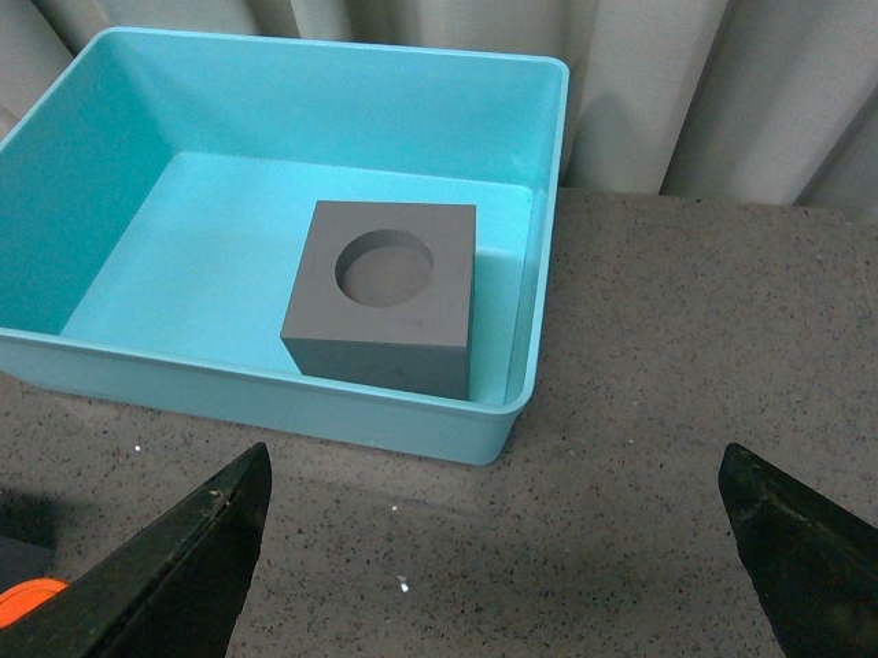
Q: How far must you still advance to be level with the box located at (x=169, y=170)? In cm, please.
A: The forward offset of the box located at (x=169, y=170) from the gripper's fingertips along the gripper's axis is 37.3 centimeters.
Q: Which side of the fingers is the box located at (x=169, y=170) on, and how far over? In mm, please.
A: The off-center distance of the box located at (x=169, y=170) from the gripper centerline is 229 millimeters left.
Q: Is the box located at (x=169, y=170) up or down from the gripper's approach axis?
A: To aim directly at the box located at (x=169, y=170), the end effector must shift, in its own frame, down.
